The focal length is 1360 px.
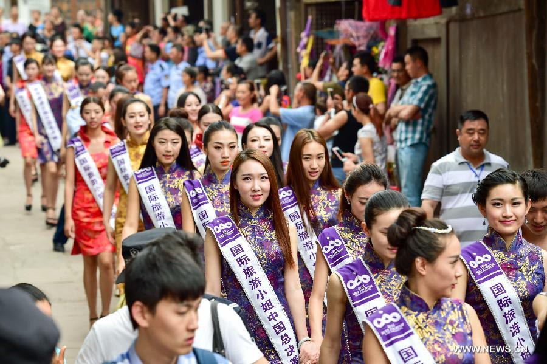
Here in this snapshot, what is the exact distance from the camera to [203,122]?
11.0 m

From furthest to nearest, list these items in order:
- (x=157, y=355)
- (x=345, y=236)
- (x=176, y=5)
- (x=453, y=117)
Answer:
(x=176, y=5) → (x=453, y=117) → (x=345, y=236) → (x=157, y=355)

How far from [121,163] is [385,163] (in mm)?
3544

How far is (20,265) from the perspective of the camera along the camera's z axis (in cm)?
1397

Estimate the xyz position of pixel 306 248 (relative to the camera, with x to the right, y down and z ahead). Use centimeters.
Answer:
(18, 38, 769)

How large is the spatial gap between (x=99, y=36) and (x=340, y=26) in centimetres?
1441

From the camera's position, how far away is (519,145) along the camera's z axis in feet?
36.0

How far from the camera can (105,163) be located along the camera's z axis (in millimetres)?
10985

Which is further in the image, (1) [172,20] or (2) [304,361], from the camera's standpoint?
(1) [172,20]

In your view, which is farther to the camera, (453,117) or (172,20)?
(172,20)

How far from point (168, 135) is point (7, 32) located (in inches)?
794

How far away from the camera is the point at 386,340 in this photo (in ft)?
15.3

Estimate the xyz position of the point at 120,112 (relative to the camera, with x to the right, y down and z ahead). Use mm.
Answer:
(-1294, -589, 11465)

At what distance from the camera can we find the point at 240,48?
19464mm

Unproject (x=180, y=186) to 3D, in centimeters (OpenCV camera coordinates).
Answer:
(-60, 3, 877)

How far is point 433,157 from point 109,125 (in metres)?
3.31

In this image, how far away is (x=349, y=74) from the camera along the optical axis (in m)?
15.7

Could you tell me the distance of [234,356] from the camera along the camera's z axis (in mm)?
4567

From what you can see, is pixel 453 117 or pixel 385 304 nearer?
pixel 385 304

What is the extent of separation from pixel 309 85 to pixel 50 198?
164 inches

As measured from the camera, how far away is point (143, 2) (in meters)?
36.3

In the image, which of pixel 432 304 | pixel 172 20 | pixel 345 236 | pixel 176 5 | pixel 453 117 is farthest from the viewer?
pixel 176 5

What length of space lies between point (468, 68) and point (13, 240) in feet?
19.8
